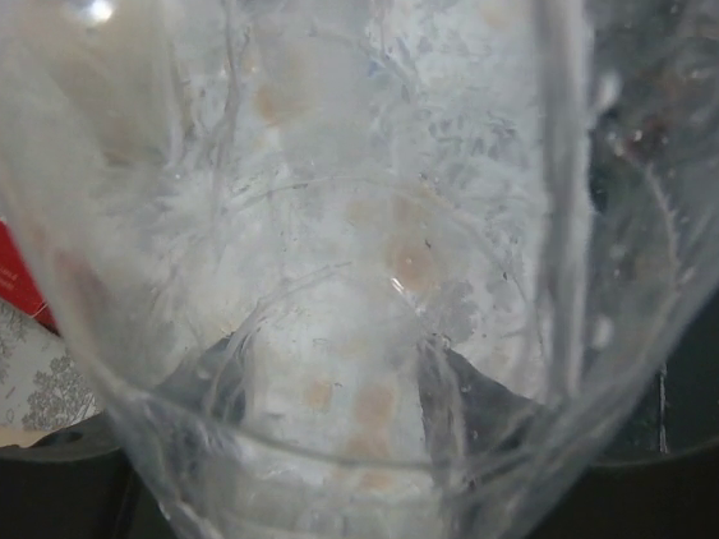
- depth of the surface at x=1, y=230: 31.1 centimetres
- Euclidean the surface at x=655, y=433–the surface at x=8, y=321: 44.4 centimetres
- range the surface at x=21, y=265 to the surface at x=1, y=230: 3.0 centimetres
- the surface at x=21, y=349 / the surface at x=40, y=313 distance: 6.0 centimetres
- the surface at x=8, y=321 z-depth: 33.9 centimetres
